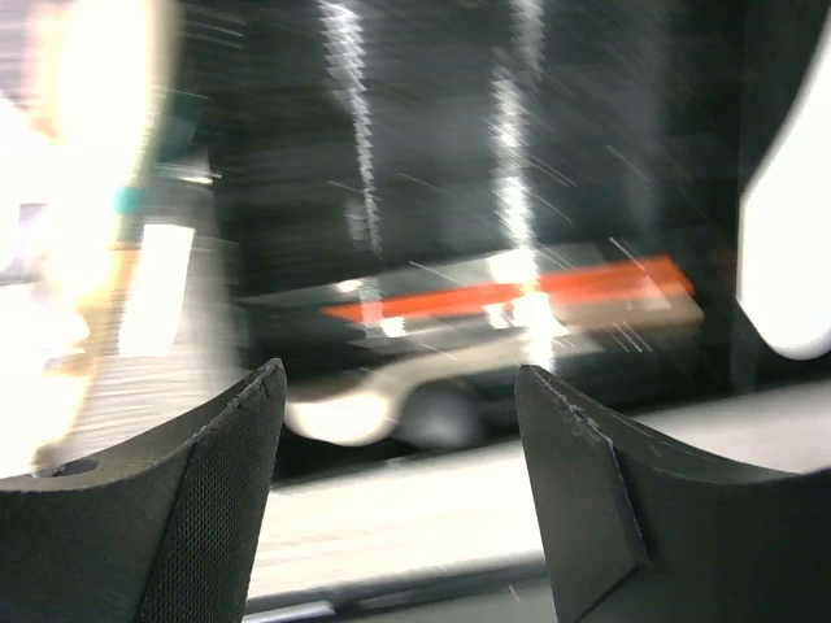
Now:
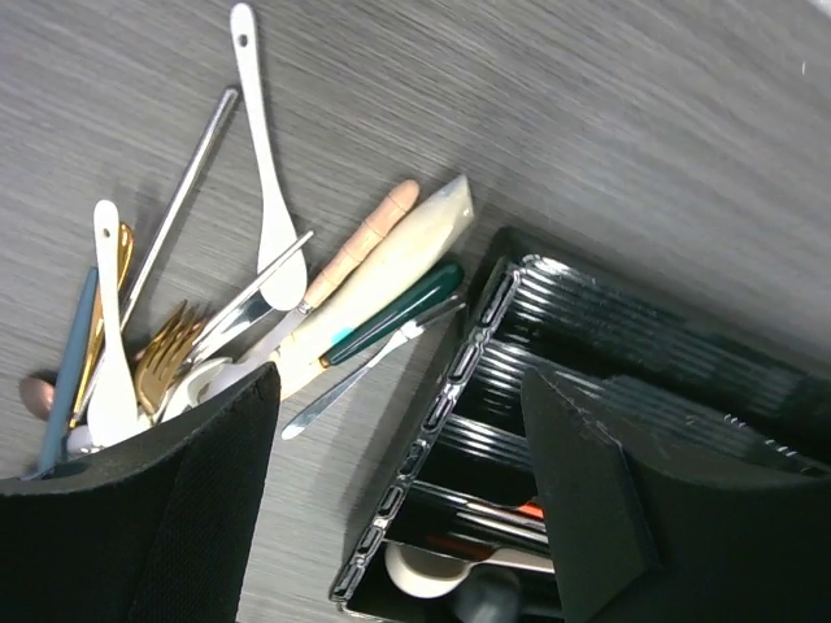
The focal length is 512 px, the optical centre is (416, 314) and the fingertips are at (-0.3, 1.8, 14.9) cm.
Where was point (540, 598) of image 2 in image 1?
[499, 391]
